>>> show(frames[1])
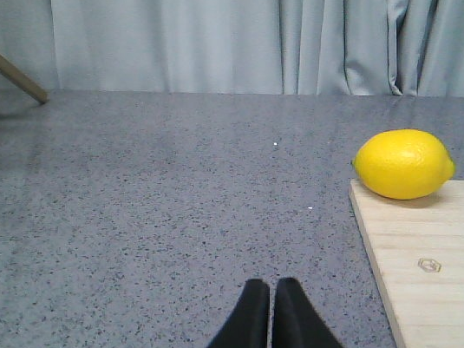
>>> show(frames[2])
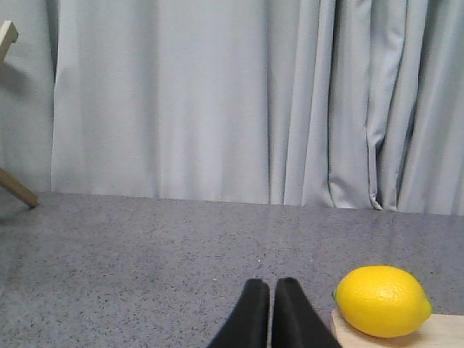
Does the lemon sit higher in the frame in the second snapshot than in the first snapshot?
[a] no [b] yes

a

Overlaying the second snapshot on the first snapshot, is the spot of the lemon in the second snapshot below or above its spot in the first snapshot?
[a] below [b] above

a

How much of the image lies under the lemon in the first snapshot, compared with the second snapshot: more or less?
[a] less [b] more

b

